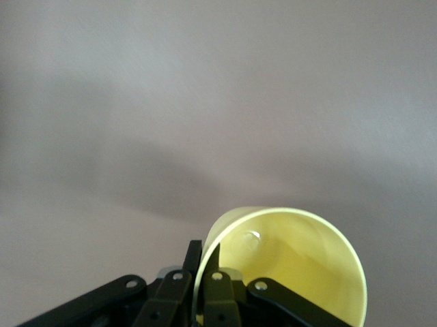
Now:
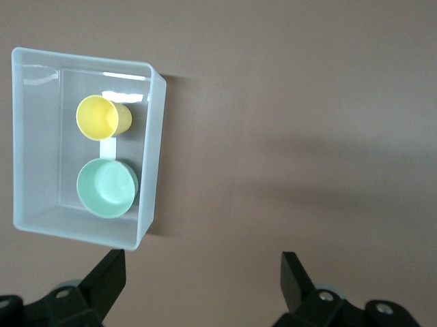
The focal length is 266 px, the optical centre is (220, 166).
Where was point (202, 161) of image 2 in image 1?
[55, 86]
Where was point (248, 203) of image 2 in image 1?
[129, 175]
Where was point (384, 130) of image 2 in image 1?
[390, 72]
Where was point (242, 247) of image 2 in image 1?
[113, 251]
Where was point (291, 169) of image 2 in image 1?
[209, 124]
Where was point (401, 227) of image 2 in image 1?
[391, 258]
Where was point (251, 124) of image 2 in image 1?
[146, 26]
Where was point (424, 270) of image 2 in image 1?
out of view
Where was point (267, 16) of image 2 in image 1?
out of view
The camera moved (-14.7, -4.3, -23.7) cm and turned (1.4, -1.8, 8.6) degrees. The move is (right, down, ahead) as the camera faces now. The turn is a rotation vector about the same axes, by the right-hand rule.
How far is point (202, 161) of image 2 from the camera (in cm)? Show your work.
Match in image 1: (55, 86)
Lens distortion: small
Corrected for the turn = (55, 86) rotated by (-1.4, 1.8, -8.6) degrees = (58, 119)
Parallax in x = 58 - 202 = -144 px
Pixels from centre = 58 - 220 = -162 px
Depth = (focal length * move right - pixels from centre * move ahead) / parallax = (266 * (-14.7) - (-162) * (-23.7)) / (-144) = (-3910.2 - 3839.4) / (-144) = -7749.6 / (-144) = 53.8 cm
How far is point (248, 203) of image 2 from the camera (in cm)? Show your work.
Match in image 1: (129, 175)
Lens distortion: small
Corrected for the turn = (129, 175) rotated by (-1.4, 1.8, -8.6) degrees = (141, 194)
Parallax in x = 141 - 248 = -107 px
Pixels from centre = 141 - 220 = -79 px
Depth = (focal length * move right - pixels from centre * move ahead) / parallax = (266 * (-14.7) - (-79) * (-23.7)) / (-107) = (-3910.2 - 1872.3) / (-107) = -5782.5 / (-107) = 54.0 cm
